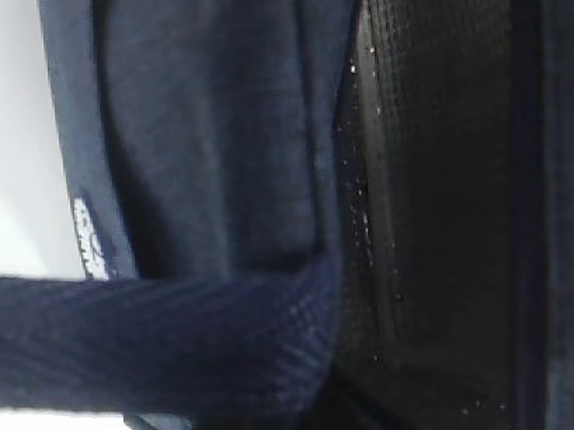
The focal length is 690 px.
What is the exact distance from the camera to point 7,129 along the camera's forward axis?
273 millimetres

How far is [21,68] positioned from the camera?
276mm

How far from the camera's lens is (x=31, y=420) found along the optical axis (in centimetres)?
26.9

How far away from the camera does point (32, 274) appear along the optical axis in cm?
27.3

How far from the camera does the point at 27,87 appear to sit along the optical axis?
277 millimetres

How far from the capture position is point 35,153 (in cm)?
27.6

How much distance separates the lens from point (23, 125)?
27.5 centimetres

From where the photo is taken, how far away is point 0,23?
0.28 meters
